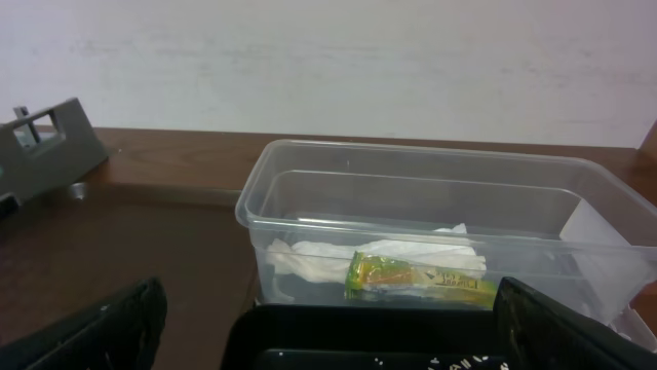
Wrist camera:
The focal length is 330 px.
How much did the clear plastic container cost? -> Can't tell from the photo
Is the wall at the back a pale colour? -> Yes, it's whitish
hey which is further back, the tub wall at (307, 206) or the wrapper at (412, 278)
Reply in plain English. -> That's the tub wall.
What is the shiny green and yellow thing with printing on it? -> A packet or wrapper
